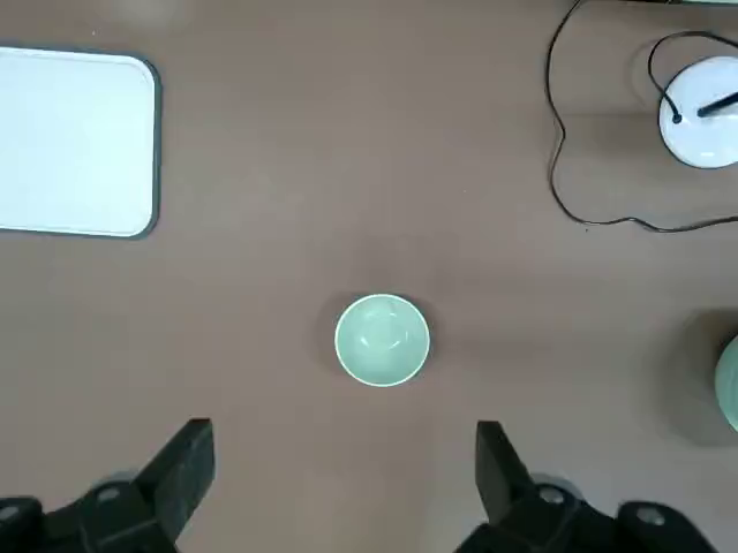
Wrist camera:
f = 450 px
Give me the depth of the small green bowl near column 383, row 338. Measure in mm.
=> The camera is 617 mm from the small green bowl near column 383, row 338.
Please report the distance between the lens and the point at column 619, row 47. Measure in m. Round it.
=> That's 0.58 m.
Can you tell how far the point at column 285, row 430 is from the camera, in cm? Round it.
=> About 64 cm from the camera.
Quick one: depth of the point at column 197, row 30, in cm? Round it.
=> The point at column 197, row 30 sits about 59 cm away.
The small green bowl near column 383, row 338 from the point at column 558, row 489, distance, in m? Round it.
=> Straight line: 0.52 m.
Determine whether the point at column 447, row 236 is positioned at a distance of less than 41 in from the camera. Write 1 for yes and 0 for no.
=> 1
